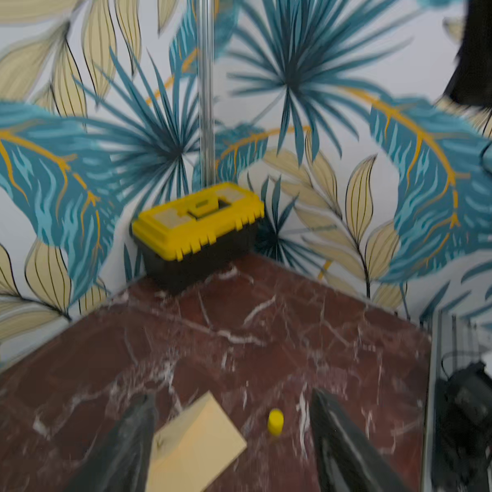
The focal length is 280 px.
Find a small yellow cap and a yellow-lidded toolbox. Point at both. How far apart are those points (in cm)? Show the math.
Small yellow cap: pixel (275, 415), depth ≈ 47.7 cm
Yellow-lidded toolbox: pixel (193, 233), depth ≈ 66.1 cm
Offset across the image ≈ 34.7 cm
Depth offset = 66.1 − 47.7 = 18.4 cm
Straight-line distance = √(offset across the image² + depth offset²) = √(34.7² + 18.4²) = 39.3 cm
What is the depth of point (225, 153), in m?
0.884
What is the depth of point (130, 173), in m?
0.701
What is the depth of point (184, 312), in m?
0.683
